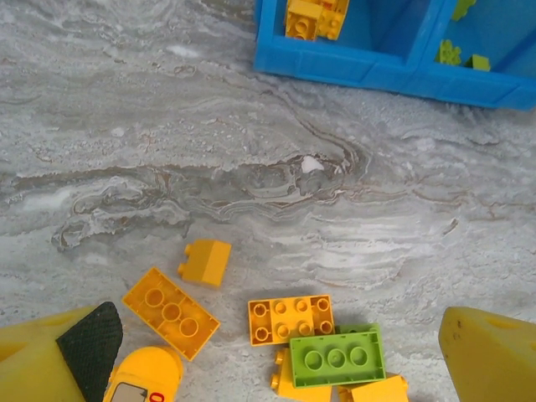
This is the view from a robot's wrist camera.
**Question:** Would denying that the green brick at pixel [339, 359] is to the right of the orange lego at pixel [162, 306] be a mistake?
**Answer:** yes

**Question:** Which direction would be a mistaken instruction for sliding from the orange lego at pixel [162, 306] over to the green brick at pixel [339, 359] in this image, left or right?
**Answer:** left

